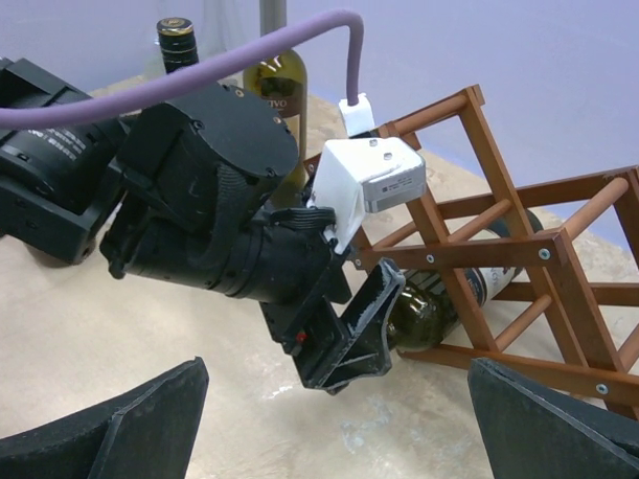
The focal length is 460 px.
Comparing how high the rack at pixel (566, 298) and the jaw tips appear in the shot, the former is higher.
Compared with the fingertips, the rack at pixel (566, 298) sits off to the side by 15.0 centimeters right.
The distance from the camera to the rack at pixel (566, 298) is 29.9 centimeters.
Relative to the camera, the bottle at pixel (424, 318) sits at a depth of 40.3 centimeters.
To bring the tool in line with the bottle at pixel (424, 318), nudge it right.
